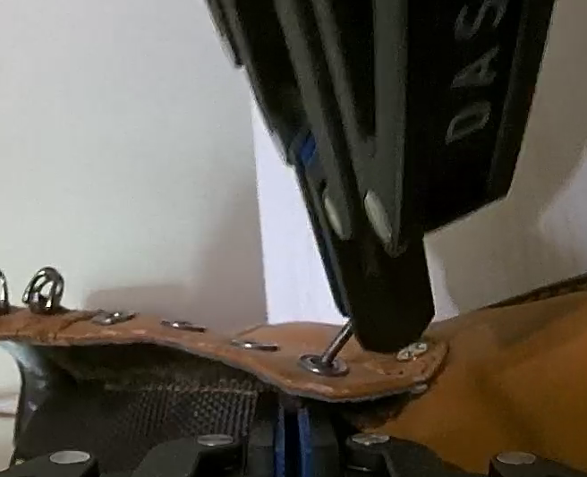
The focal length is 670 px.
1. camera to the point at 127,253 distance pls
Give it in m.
about 1.69 metres
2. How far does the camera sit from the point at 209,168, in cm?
about 167 centimetres
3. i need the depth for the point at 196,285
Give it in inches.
about 71 inches
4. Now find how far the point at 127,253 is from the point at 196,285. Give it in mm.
about 213 millimetres
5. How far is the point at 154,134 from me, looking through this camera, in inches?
about 62 inches
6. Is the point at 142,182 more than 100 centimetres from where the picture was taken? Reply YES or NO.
YES
